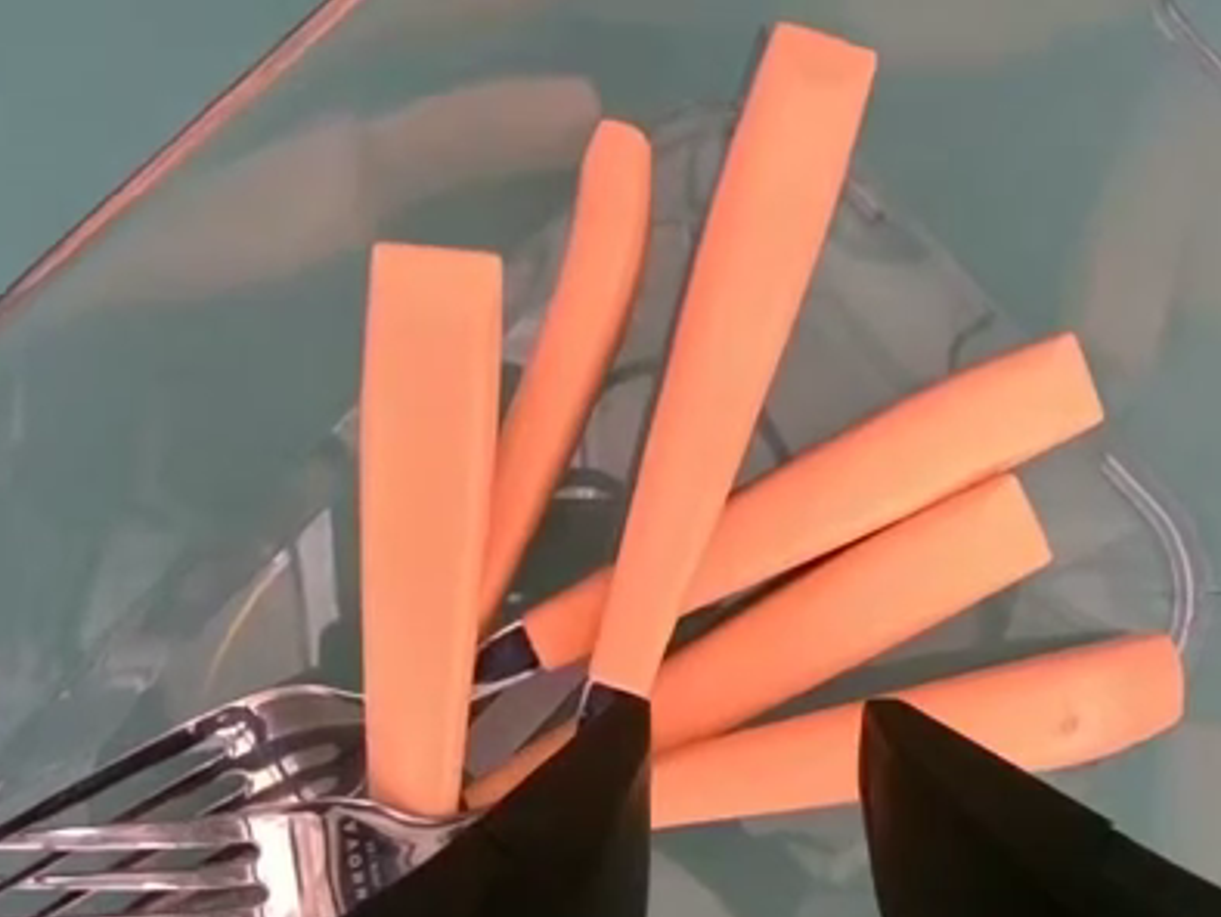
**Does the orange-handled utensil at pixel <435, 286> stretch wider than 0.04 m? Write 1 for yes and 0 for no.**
0

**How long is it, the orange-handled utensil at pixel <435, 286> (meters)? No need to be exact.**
0.08 m

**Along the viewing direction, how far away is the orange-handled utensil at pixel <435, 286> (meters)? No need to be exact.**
0.13 m

